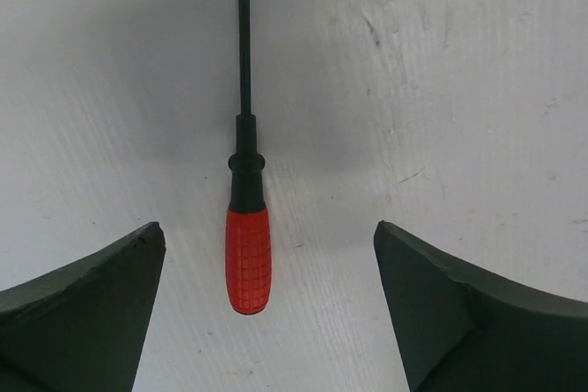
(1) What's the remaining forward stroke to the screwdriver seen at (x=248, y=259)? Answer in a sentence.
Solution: The approach depth from the fingertips to the screwdriver seen at (x=248, y=259) is about 0.6 cm.
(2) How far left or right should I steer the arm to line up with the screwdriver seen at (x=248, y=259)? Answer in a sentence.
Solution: Lining my fingers up with the screwdriver seen at (x=248, y=259) takes a sideways move of 1.1 cm left.
